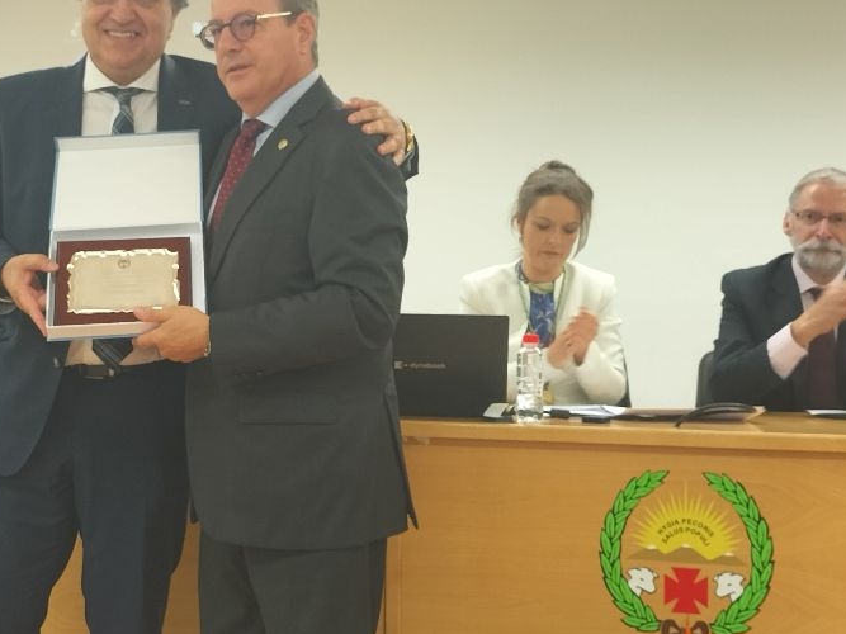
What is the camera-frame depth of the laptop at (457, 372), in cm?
228.5
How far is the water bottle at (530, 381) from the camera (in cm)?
252.0
